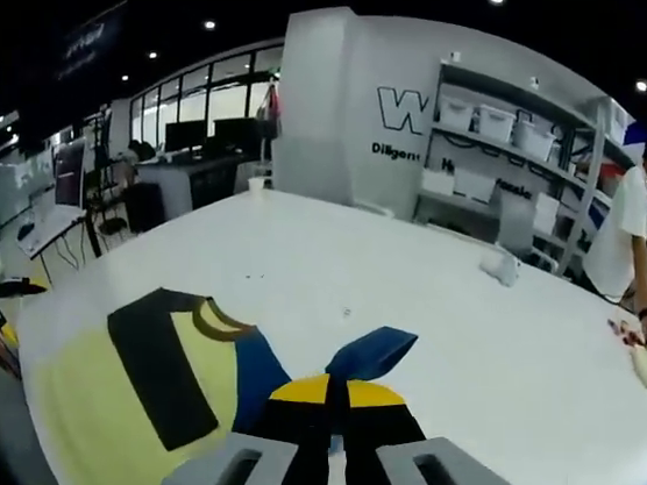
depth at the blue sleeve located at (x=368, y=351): 12.5 centimetres.
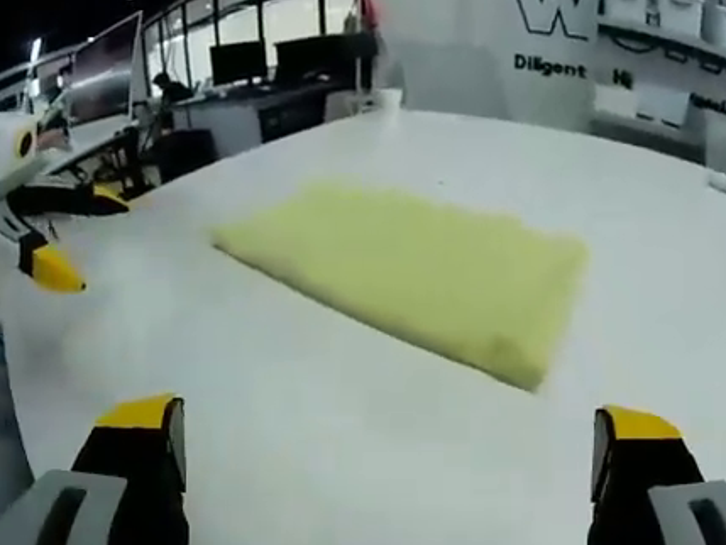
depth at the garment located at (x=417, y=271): 32.0 centimetres.
